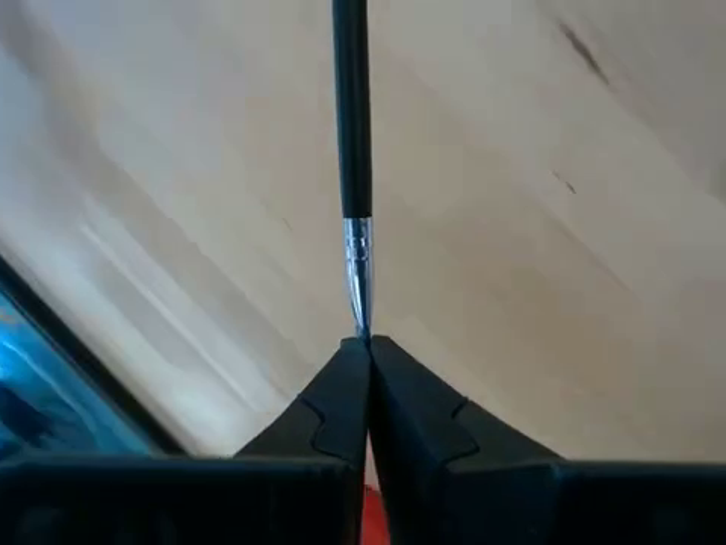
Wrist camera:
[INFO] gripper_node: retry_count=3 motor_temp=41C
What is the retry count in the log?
3 retries
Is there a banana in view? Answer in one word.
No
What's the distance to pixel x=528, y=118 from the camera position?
About 0.212 m.
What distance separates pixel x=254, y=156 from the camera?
About 0.280 m.
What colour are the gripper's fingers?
Black
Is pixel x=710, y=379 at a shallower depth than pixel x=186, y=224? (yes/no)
Yes.
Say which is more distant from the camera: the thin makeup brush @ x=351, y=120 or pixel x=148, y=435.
Pixel x=148, y=435.
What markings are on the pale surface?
It has a few short dark streaks and faint diagonal bands.
